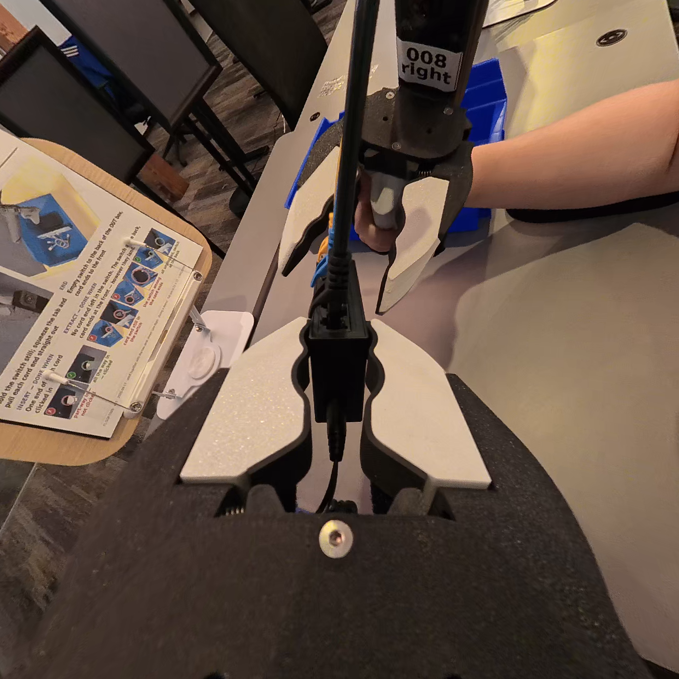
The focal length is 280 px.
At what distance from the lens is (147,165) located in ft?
7.991

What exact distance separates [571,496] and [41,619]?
2419 millimetres

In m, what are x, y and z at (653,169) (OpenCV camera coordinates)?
(0.290, -0.157, 0.264)

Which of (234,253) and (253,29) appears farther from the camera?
(253,29)

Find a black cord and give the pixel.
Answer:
(347, 165)

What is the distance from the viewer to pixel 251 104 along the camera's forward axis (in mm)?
2943

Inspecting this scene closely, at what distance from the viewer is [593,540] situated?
23.9 cm

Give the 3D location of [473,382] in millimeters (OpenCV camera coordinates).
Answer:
(154, 50, 328)

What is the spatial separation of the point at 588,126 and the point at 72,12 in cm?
95.1

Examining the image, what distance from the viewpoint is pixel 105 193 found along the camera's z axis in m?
0.363

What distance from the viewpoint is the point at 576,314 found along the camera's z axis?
0.311 meters

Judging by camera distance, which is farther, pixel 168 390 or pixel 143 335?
pixel 168 390

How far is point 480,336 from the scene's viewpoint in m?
0.345

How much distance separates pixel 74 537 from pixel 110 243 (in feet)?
6.752

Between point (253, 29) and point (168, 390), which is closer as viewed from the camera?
point (168, 390)

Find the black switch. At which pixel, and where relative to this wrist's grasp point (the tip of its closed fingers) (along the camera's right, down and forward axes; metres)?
(338, 367), offset (0.000, 0.020, -0.027)

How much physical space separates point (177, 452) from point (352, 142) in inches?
3.72

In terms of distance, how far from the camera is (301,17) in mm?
1101

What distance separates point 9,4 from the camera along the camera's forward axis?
2785 mm
